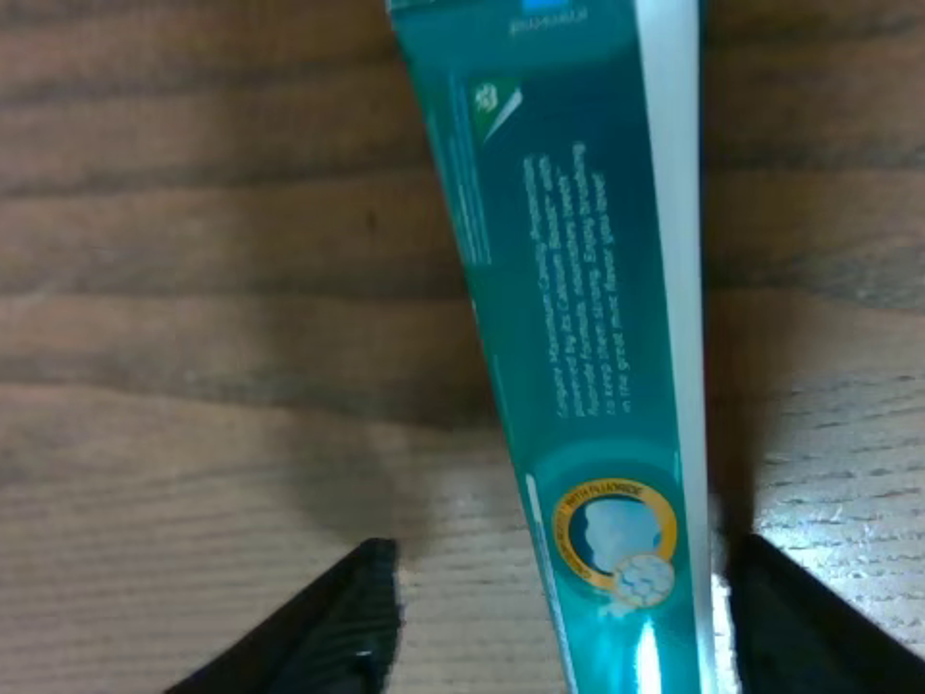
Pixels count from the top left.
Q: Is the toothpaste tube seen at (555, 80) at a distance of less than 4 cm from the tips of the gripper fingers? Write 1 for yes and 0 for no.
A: 0
